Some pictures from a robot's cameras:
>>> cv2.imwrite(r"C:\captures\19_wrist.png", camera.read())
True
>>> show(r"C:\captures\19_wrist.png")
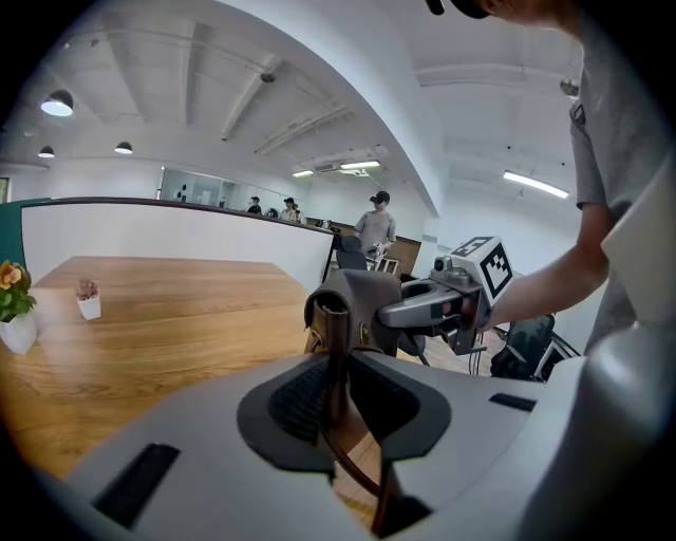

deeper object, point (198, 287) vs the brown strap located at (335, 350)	point (198, 287)
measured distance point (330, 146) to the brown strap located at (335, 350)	4.98 meters
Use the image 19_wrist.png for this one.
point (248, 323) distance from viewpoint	0.34 meters
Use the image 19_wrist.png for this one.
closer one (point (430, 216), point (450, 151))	point (450, 151)
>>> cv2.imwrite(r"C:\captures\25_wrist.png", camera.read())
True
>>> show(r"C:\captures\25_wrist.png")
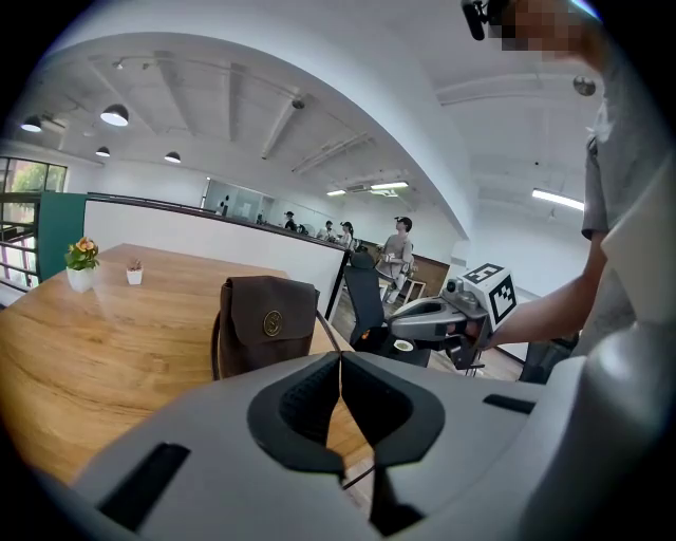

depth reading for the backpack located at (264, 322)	0.22 meters
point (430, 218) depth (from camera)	4.01 meters
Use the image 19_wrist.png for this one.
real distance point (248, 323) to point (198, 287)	0.24 meters
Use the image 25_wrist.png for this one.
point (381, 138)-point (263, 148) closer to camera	point (381, 138)
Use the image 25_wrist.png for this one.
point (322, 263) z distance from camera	1.19 meters
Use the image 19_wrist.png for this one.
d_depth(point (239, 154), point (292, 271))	3.08 meters
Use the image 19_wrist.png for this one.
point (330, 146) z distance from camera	3.71 meters
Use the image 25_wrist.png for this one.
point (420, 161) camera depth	1.46 meters
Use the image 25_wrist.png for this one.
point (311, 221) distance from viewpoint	5.68 meters
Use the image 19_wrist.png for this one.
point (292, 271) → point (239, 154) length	5.72 meters
